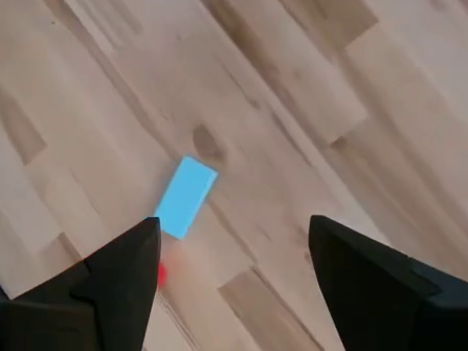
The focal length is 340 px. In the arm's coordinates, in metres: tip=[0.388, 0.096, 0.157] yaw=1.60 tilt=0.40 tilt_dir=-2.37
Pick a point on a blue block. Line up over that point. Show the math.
Blue block: at (194, 177)
Where the gripper would land: (278, 182)
Error right in the image ≈ -0.064 m
Error up in the image ≈ 0.003 m
Image right, in the arm's axes = (cos(yaw), sin(yaw)) = (cos(1.60), sin(1.60)) = (-0.029, 1.000)
Image up, in the arm's axes = (-sin(yaw), cos(yaw)) = (-1.000, -0.029)
Move = error right × image right + error up × image up = -0.064 × (-0.029, 1.000) + 0.003 × (-1.000, -0.029) = (-0.001, -0.064) m
Goal = tip + move = (0.388, 0.096) + (-0.001, -0.064) = (0.387, 0.032) m
Length of the move = √((-0.001)² + (-0.064)²) = 0.064 m
Already lined up (within 0.02 m)? 0.064 ≥ 0.02, so no
